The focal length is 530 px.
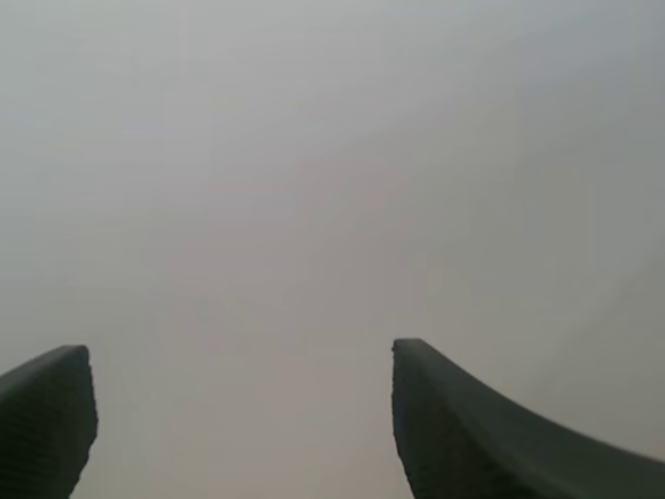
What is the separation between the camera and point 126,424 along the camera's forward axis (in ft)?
1.533

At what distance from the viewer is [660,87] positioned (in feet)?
1.274

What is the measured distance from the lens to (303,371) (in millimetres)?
457

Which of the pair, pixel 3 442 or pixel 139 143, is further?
pixel 139 143

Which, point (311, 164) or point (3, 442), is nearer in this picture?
point (3, 442)

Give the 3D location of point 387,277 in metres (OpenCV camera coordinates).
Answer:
(0.044, 0.022, 0.430)

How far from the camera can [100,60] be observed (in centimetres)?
34.9

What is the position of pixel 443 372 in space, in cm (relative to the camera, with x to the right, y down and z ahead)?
(2.0, 2.3, 9.9)

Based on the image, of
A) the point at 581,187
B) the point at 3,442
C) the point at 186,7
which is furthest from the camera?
the point at 581,187

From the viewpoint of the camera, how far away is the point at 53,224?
39.0 centimetres

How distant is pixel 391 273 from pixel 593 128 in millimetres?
183

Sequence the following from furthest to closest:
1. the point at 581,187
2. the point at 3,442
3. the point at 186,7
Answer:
the point at 581,187 > the point at 186,7 > the point at 3,442

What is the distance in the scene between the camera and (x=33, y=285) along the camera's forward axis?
409mm

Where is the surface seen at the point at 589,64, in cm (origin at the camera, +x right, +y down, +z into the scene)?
(18.1, -13.0, 37.9)

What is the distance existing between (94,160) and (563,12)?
34.4cm

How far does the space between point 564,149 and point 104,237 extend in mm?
354

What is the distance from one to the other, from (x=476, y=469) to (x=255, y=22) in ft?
1.109

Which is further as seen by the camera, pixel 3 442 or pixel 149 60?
pixel 149 60

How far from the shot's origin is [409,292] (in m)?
0.436

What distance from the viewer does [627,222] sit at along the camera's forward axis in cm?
42.4

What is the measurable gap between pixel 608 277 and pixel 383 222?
0.192 meters

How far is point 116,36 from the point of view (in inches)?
13.53

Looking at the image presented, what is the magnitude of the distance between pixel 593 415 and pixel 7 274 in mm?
515
